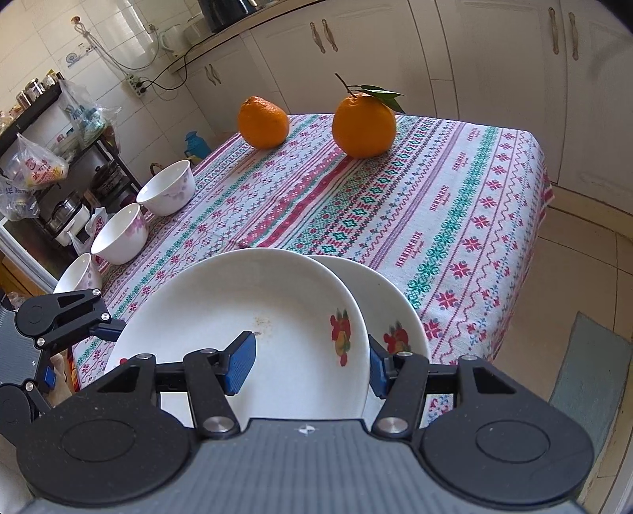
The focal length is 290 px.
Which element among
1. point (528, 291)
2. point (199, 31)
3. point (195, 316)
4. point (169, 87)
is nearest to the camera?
point (195, 316)

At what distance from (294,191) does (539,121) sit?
814 mm

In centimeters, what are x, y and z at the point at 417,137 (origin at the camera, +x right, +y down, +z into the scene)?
(14.1, -17.0, 32.9)

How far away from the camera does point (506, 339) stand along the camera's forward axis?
1.988 ft

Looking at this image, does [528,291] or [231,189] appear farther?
[528,291]

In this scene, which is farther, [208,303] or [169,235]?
[169,235]

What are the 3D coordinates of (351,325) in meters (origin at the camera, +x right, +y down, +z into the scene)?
(0.020, 0.024, 0.128)

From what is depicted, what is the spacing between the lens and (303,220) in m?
0.30

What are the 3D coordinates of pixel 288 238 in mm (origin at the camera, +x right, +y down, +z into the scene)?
(-17, -33, 292)

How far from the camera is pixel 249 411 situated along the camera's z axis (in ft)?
0.46

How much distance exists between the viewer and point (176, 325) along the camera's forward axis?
6.97 inches

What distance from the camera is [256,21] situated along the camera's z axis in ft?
2.84

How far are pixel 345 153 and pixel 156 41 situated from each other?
1.85 meters

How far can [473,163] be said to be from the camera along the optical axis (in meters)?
0.27

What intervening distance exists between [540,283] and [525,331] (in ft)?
0.53

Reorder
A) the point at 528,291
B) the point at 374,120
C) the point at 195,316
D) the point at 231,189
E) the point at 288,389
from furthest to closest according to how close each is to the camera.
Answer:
the point at 528,291
the point at 231,189
the point at 374,120
the point at 195,316
the point at 288,389

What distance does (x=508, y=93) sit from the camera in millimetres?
589

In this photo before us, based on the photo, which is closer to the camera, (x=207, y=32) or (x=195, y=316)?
(x=195, y=316)

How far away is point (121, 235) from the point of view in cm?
35.4

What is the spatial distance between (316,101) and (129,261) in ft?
3.48

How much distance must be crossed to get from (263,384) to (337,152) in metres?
0.31

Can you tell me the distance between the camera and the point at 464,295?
7.44 inches

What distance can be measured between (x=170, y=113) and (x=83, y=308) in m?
1.84
